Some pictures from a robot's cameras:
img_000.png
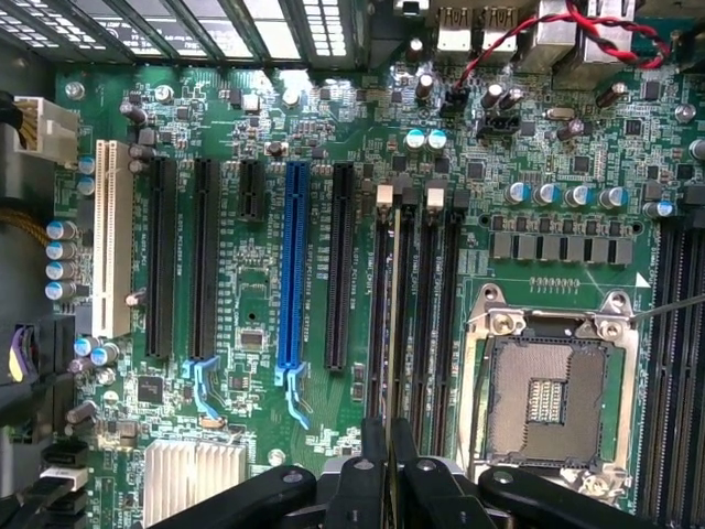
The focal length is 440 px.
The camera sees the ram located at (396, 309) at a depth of 19 cm.
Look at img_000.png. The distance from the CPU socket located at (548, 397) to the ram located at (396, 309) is 8 cm.
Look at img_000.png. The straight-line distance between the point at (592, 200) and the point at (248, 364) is 17 cm.
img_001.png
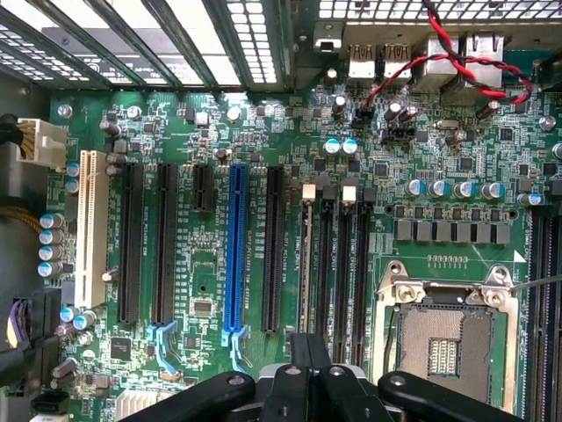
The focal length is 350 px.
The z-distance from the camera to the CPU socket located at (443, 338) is 19 cm.
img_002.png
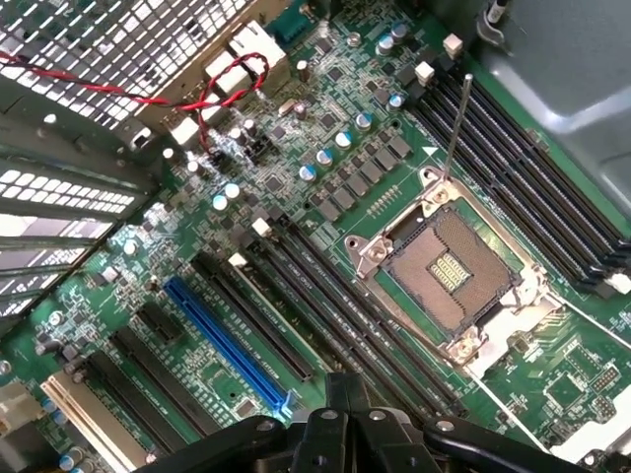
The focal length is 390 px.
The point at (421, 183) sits 21 cm from the camera.
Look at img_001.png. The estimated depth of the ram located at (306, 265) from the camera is 19 cm.
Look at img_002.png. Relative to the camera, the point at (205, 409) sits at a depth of 22 cm.
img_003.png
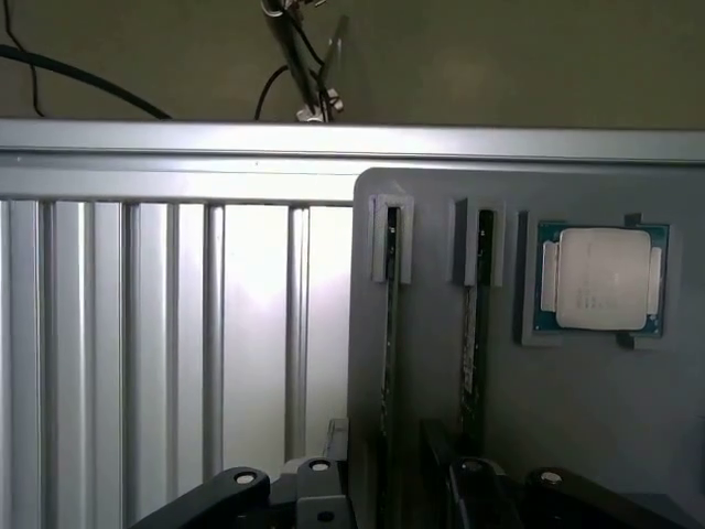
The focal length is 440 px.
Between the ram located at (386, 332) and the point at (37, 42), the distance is 131 cm.
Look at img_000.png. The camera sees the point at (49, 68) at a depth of 20 cm.
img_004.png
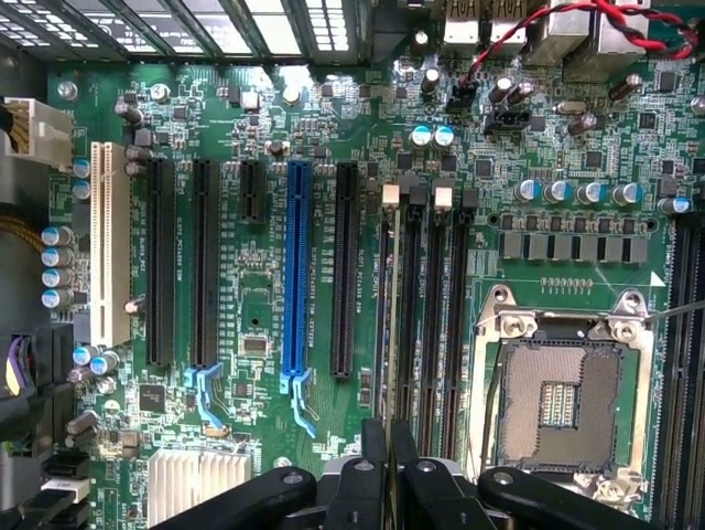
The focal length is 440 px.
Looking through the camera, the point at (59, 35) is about 17 cm away.
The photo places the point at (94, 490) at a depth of 20 cm.
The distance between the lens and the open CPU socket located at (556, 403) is 19 cm.
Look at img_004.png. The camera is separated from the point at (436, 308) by 19 cm.
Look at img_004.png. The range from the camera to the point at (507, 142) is 18 cm.
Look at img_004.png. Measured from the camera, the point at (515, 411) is 19 cm away.
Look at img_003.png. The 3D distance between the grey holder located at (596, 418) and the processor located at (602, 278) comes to 7 cm.
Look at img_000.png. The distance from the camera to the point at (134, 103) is 20 cm.
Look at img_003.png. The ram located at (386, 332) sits 19 cm from the camera.
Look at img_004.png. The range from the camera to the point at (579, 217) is 18 cm.
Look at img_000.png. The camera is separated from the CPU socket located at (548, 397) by 19 cm.
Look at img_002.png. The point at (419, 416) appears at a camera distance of 21 cm.
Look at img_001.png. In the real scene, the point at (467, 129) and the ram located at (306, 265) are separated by 12 cm, point to point.
